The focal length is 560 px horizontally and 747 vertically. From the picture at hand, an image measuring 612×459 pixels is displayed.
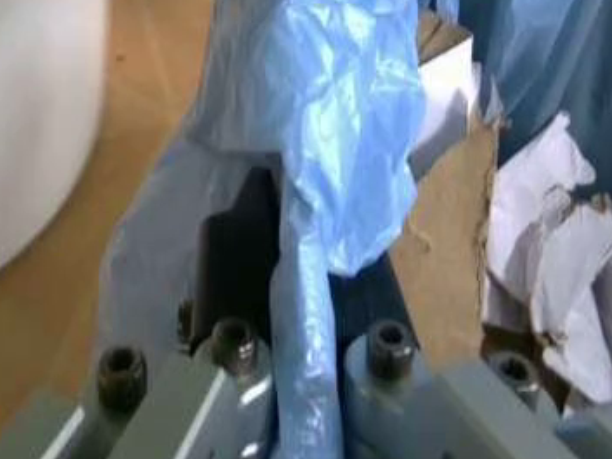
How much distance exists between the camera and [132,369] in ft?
0.29

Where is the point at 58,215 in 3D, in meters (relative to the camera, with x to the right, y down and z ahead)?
(-0.214, -0.009, 0.464)

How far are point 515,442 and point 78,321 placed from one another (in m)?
0.43

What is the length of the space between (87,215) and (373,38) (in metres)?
0.41

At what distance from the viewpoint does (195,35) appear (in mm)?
576

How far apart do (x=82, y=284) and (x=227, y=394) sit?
1.338 feet

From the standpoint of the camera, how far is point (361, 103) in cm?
11.6

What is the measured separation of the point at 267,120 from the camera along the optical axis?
107mm

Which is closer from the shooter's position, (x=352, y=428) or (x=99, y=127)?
(x=352, y=428)

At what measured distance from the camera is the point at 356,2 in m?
0.12

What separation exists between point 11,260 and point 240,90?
0.40 m

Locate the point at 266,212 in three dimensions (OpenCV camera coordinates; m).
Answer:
(-0.008, -0.003, 0.116)

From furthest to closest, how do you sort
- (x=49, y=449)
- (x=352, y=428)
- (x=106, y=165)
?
(x=106, y=165)
(x=352, y=428)
(x=49, y=449)

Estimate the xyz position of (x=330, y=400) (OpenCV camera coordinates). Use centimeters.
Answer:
(0.4, 2.1, 9.6)

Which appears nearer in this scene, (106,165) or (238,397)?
(238,397)

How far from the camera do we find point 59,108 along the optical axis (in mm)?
360

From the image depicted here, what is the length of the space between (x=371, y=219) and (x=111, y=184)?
16.57 inches

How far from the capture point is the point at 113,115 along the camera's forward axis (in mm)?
514

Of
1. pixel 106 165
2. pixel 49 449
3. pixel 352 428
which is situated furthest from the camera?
pixel 106 165

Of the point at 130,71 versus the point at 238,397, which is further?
the point at 130,71

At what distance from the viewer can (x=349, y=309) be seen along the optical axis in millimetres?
106

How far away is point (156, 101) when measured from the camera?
1.756ft

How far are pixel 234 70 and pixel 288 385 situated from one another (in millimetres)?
49
